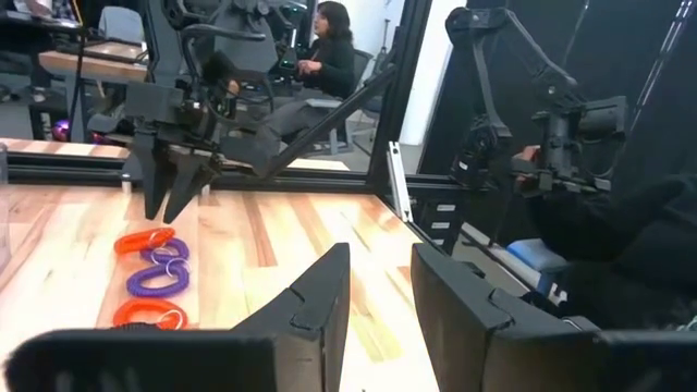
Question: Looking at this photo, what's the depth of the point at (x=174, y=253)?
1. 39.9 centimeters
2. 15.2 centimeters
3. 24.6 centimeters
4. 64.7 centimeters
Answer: 1.

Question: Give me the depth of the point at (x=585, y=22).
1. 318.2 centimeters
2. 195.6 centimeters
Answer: 2.

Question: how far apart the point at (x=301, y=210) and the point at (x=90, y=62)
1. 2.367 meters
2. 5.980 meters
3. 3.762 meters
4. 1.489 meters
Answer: 4.

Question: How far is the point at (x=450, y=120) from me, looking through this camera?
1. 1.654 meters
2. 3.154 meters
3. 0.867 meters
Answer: 2.

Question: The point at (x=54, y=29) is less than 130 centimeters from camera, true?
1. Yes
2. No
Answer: 2.

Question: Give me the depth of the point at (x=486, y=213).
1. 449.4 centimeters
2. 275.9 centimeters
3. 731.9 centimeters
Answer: 2.

